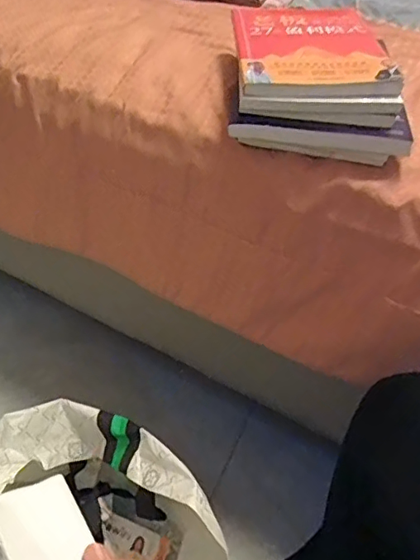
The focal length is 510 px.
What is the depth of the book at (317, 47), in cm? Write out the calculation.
Opposite edges: (239, 74), (402, 76)
Real span ≈ 17.7 cm
Apparent span = sqrt((402 - 239)^2 + (76 - 74)^2) = 163 px
Distance = focal length * real span / apparent span = 510 * 17.7 / 163 = 55.4 cm
